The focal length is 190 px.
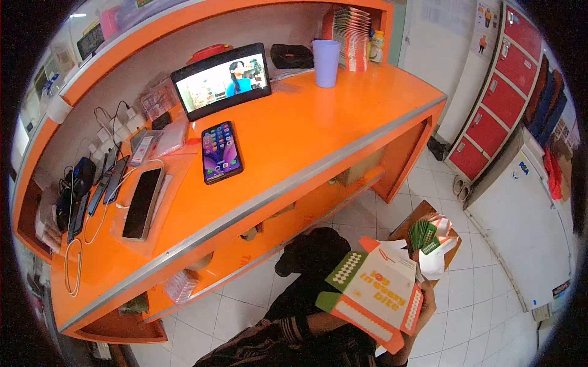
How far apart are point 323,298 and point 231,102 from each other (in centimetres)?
50.9

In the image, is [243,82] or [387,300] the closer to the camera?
[387,300]

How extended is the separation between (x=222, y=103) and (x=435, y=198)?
149.2 cm

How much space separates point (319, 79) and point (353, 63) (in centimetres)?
23.2

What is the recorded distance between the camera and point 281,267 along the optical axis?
837mm

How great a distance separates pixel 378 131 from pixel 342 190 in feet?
2.463

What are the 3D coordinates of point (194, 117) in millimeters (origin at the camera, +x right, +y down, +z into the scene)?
(-294, -211, 447)

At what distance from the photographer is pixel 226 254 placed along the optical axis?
89.9 centimetres

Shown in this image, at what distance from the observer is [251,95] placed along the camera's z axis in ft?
1.526

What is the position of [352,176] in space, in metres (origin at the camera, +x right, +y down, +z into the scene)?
(0.323, -0.087, 1.077)

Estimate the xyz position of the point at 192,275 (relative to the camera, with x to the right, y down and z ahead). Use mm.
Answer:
(-566, 452, 822)

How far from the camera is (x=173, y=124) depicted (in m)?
0.435

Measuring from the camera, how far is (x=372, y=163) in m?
1.053

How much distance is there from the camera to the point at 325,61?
1.380ft

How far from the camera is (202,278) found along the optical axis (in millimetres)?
871

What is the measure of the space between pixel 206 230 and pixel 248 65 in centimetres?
40.5

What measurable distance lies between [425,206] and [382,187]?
46.5 centimetres

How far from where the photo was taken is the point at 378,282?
0.836ft

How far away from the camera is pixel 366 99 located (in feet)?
2.538
